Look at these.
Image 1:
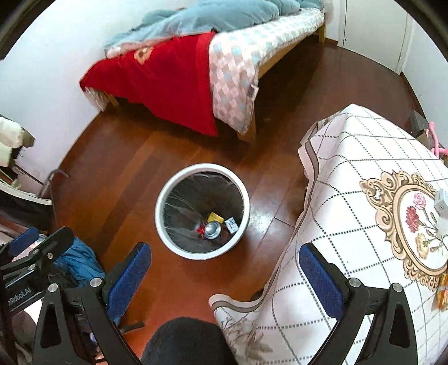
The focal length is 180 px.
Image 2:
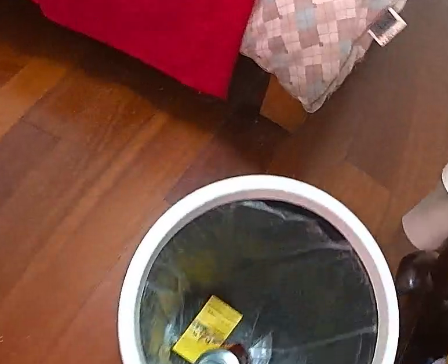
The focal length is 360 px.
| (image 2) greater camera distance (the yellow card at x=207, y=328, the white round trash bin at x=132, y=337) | The yellow card |
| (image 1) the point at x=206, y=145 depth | 34.3 inches |
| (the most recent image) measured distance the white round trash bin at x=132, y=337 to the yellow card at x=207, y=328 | 9.8 inches |
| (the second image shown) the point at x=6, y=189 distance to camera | 22.1 inches |
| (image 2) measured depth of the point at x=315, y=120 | 29.4 inches |
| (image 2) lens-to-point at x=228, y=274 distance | 17.4 inches |
